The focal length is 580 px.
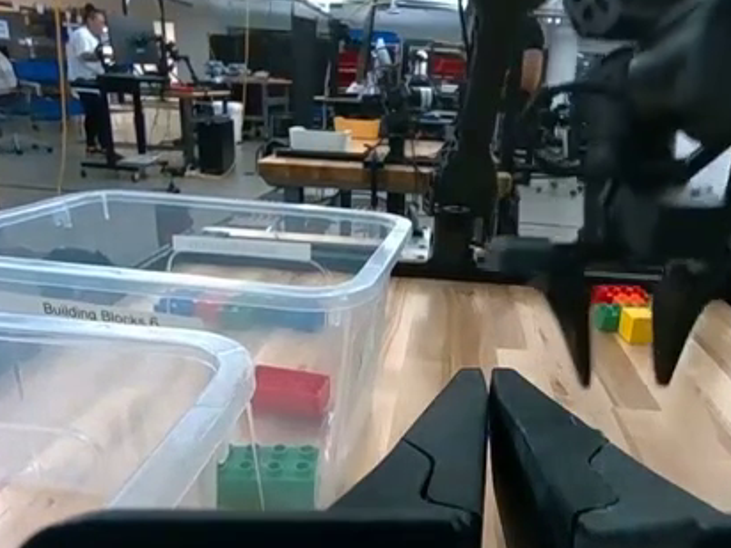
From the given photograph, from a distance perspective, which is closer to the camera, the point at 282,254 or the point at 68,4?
the point at 282,254

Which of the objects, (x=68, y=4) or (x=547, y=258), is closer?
(x=547, y=258)

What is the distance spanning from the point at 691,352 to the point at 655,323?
0.228 metres

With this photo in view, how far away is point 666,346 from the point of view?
358mm

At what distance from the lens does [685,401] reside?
0.456 metres

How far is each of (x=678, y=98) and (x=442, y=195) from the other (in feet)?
1.478

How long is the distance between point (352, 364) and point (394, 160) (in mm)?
1633

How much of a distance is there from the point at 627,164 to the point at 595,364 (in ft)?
0.846

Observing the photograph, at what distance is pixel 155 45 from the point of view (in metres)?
4.535

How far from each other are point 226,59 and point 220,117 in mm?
427

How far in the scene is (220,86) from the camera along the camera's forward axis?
4.551 metres

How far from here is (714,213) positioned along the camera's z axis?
0.279 m

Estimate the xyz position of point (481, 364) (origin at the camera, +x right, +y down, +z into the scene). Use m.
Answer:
(0.109, 0.084, 0.524)

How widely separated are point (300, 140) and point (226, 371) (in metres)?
1.879

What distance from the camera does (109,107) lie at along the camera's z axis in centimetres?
465.8

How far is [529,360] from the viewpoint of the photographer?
0.532m

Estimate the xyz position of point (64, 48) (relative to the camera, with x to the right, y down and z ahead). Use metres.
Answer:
(-2.139, -1.616, 4.478)

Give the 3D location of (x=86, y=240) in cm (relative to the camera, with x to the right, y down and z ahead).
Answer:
(-20.1, -2.4, 44.7)

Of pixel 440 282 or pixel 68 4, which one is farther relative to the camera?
pixel 68 4

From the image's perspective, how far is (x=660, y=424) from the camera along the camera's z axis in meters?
0.423

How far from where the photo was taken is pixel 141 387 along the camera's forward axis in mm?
288

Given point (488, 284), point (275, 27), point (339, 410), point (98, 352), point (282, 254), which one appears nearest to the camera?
point (98, 352)

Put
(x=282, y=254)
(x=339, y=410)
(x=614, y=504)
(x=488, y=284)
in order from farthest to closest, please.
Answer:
(x=488, y=284) → (x=282, y=254) → (x=339, y=410) → (x=614, y=504)
